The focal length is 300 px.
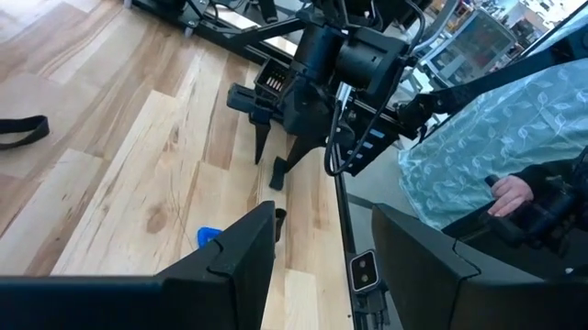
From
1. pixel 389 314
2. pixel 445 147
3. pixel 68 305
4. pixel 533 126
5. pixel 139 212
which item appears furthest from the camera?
pixel 445 147

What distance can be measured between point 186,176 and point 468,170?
6.575 feet

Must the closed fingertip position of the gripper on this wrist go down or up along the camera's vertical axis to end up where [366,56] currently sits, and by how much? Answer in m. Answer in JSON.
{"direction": "up", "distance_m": 0.146}

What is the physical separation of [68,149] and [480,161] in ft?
6.90

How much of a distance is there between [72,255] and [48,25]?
341 mm

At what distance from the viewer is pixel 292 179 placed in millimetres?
466

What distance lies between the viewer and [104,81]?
0.40 m

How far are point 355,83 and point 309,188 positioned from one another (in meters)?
0.19

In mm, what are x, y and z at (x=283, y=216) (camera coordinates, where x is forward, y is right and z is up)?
(392, -16, -65)

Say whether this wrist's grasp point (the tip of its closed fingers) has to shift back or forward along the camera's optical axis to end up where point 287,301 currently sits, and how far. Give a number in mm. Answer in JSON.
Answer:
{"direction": "forward", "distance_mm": 228}

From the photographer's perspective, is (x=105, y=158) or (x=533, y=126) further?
(x=533, y=126)

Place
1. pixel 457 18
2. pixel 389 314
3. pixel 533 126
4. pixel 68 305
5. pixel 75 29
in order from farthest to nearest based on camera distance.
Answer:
1. pixel 457 18
2. pixel 533 126
3. pixel 75 29
4. pixel 389 314
5. pixel 68 305

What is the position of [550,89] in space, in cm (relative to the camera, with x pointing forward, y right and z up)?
(160.4, 138.9, 42.7)

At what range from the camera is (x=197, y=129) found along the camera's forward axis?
428mm

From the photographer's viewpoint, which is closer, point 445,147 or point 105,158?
point 105,158

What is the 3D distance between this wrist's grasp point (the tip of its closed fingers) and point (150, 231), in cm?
26.0

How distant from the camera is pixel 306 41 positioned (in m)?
0.36

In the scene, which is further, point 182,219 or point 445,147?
point 445,147

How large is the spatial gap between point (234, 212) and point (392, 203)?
6.221 feet

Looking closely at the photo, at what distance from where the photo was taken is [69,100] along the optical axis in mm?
352

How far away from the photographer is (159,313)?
0.04 m

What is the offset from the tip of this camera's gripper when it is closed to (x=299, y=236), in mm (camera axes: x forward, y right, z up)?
(294, -5, -75)

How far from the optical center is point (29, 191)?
0.28 metres

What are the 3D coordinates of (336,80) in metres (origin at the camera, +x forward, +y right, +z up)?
(0.374, 0.051, 0.110)

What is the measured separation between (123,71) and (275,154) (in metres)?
0.25

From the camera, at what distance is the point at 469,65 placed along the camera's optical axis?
2.96 metres

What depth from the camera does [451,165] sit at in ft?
6.61
